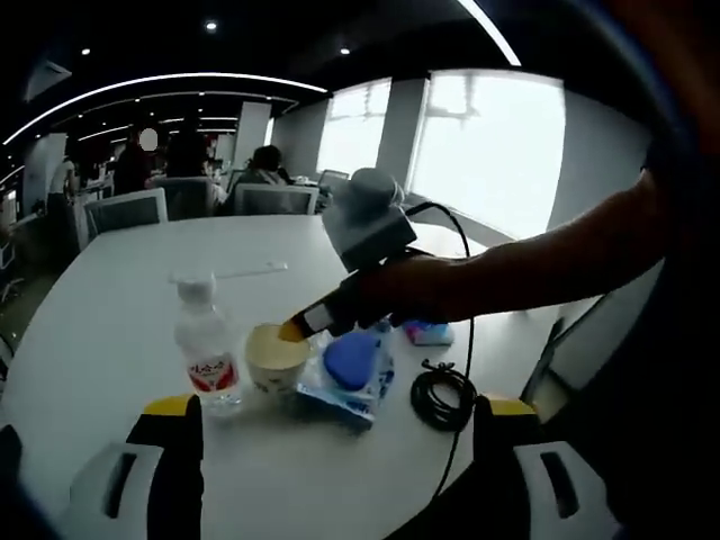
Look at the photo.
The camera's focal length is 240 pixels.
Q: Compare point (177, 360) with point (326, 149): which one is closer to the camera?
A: Comparing point (177, 360) and point (326, 149), the smaller distance from the camera belongs to point (177, 360).
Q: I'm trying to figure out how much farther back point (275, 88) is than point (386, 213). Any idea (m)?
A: The depth gap between point (386, 213) and the farther point (275, 88) is 3.36 metres.
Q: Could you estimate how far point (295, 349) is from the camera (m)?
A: The distance between the lens and point (295, 349) is 0.25 metres.
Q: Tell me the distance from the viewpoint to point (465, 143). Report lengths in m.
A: Point (465, 143) sits 2.07 metres from the camera.
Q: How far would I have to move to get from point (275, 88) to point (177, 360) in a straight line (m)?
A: From point (275, 88) to point (177, 360) it is 5.52 metres.
